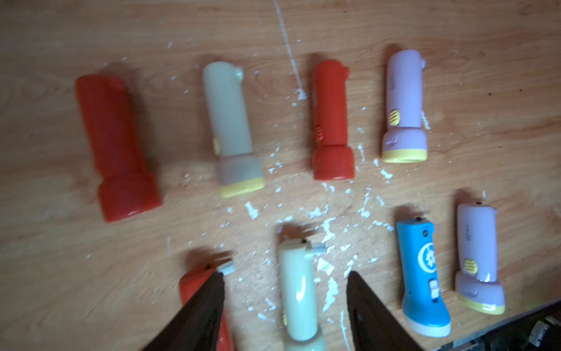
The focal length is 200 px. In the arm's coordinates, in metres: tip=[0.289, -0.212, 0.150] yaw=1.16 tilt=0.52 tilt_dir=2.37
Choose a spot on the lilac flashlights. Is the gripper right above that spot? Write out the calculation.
Lilac flashlights: pixel (405, 106)
Where the gripper would land: (261, 218)
Offset right in the picture ≈ 0.164 m
Offset up in the picture ≈ 0.120 m
Picture right, in the arm's axes = (cos(yaw), sin(yaw)) = (cos(1.16), sin(1.16)) = (0.399, 0.917)
Picture up, in the arm's axes = (-sin(yaw), cos(yaw)) = (-0.917, 0.399)
Move = offset right × picture right + offset up × picture up = 0.164 × (0.399, 0.917) + 0.120 × (-0.917, 0.399) = (-0.045, 0.198) m
New position = tip + move = (0.289, -0.212) + (-0.045, 0.198) = (0.244, -0.014) m
Length of the move = √((-0.045)² + 0.198²) = 0.203 m
Lined up (within 0.02 m)? 0.203 ≥ 0.02, so no
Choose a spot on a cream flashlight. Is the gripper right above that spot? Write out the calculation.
Cream flashlight: pixel (295, 289)
Where the gripper would land: (261, 218)
Offset right in the picture ≈ 0.033 m
Offset up in the picture ≈ -0.064 m
Picture right, in the arm's axes = (cos(yaw), sin(yaw)) = (cos(1.16), sin(1.16)) = (0.399, 0.917)
Picture up, in the arm's axes = (-sin(yaw), cos(yaw)) = (-0.917, 0.399)
Move = offset right × picture right + offset up × picture up = 0.033 × (0.399, 0.917) + (-0.064) × (-0.917, 0.399) = (0.072, 0.005) m
New position = tip + move = (0.289, -0.212) + (0.072, 0.005) = (0.361, -0.207) m
Length of the move = √(0.072² + 0.005²) = 0.072 m
Lined up (within 0.02 m)? 0.072 ≥ 0.02, so no
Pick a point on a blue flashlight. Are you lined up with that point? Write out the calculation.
Blue flashlight: pixel (422, 273)
Where the gripper would land: (261, 218)
Offset right in the picture ≈ 0.184 m
Offset up in the picture ≈ -0.062 m
Picture right, in the arm's axes = (cos(yaw), sin(yaw)) = (cos(1.16), sin(1.16)) = (0.399, 0.917)
Picture up, in the arm's axes = (-sin(yaw), cos(yaw)) = (-0.917, 0.399)
Move = offset right × picture right + offset up × picture up = 0.184 × (0.399, 0.917) + (-0.062) × (-0.917, 0.399) = (0.130, 0.144) m
New position = tip + move = (0.289, -0.212) + (0.130, 0.144) = (0.419, -0.068) m
Length of the move = √(0.130² + 0.144²) = 0.194 m
Lined up (within 0.02 m)? 0.194 ≥ 0.02, so no
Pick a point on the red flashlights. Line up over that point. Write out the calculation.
Red flashlights: pixel (330, 121)
Where the gripper would land: (261, 218)
Offset right in the picture ≈ 0.070 m
Offset up in the picture ≈ 0.099 m
Picture right, in the arm's axes = (cos(yaw), sin(yaw)) = (cos(1.16), sin(1.16)) = (0.399, 0.917)
Picture up, in the arm's axes = (-sin(yaw), cos(yaw)) = (-0.917, 0.399)
Move = offset right × picture right + offset up × picture up = 0.070 × (0.399, 0.917) + 0.099 × (-0.917, 0.399) = (-0.063, 0.104) m
New position = tip + move = (0.289, -0.212) + (-0.063, 0.104) = (0.226, -0.108) m
Length of the move = √((-0.063)² + 0.104²) = 0.122 m
Lined up before the move (within 0.02 m)? 0.122 ≥ 0.02, so no
